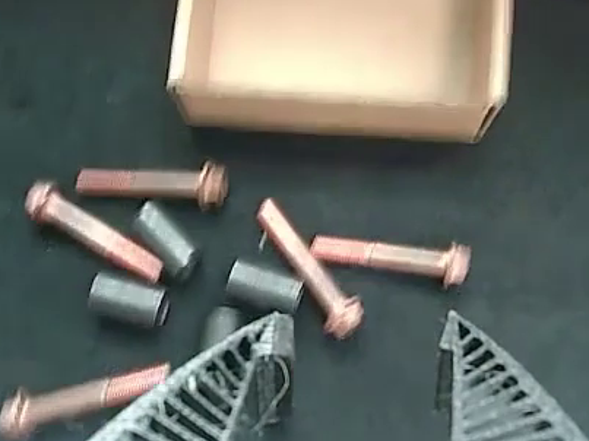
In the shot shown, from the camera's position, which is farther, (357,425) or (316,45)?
(316,45)

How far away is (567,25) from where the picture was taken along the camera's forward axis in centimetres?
35.5

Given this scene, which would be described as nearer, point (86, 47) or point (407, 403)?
point (407, 403)

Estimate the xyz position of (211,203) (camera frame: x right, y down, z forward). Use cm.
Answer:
(-4.2, -0.8, 33.4)

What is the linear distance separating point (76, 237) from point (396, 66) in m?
0.185

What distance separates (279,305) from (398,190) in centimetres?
8.5

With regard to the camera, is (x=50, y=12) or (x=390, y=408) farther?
(x=50, y=12)

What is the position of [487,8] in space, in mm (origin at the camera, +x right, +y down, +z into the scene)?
(94, -104, 325)

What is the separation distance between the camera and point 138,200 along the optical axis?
345mm

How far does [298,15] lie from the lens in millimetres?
358

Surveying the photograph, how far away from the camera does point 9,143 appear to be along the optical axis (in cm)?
36.4

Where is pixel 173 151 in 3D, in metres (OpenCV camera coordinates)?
(-0.064, -0.037, 0.355)

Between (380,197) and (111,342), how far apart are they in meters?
0.151

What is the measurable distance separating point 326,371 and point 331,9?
19.0 centimetres

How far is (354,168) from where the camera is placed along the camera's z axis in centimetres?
34.2

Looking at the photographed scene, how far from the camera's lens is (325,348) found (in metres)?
0.318

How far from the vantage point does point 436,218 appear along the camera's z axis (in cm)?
33.1

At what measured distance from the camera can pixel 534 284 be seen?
319mm

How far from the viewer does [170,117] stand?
14.22 inches

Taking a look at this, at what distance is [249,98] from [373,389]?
0.152 meters

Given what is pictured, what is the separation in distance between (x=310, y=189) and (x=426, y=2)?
11.8cm
